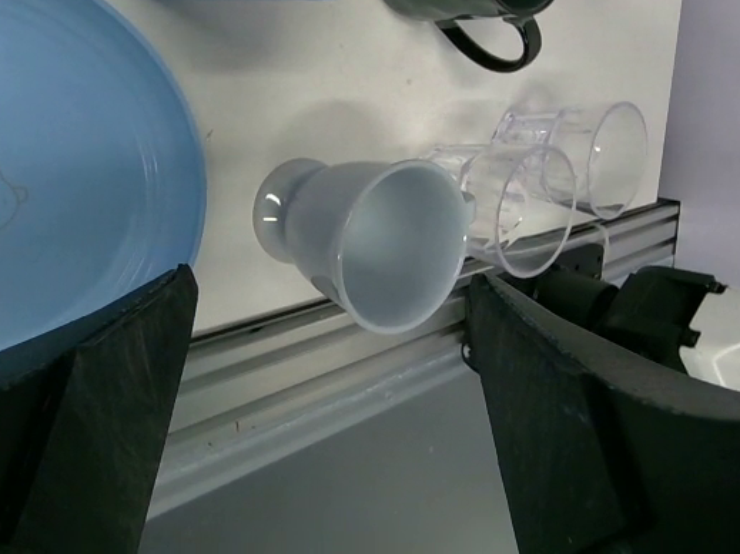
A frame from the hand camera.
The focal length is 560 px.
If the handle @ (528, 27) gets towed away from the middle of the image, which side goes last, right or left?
left

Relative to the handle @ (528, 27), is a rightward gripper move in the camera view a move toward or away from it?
toward

